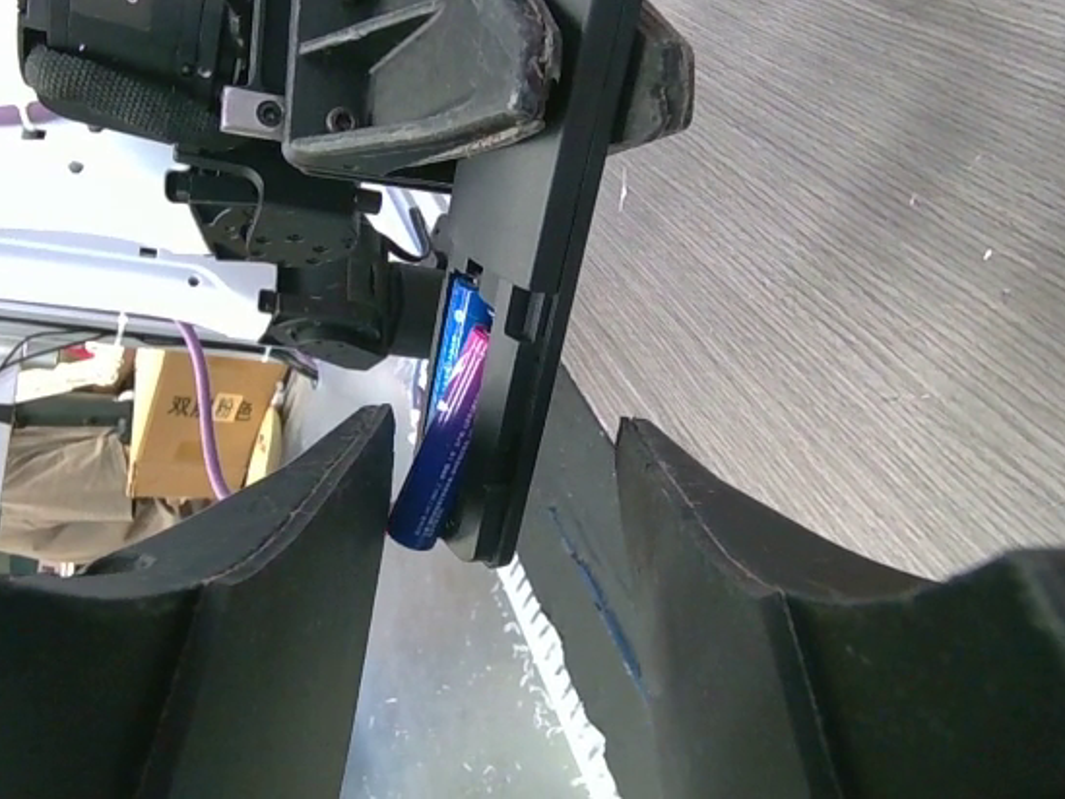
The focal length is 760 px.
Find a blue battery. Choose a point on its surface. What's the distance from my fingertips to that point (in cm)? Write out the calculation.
Where the fingertips would meet: at (502, 424), depth ≈ 14.9 cm
Blue battery: at (429, 489), depth ≈ 13.8 cm
Ahead = object depth - fingertip depth = 13.8 - 14.9 = -1.1 cm
Right of the fingertips ≈ -1.3 cm
Down from the fingertips ≈ 1.0 cm
Straight-line distance = sqrt(ahead^2 + right^2 + down^2) = sqrt((-1.1)^2 + (-1.3)^2 + 1.0^2) = 2.0 cm
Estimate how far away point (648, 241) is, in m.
0.385
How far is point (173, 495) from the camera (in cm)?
97.5
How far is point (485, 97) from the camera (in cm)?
11.2
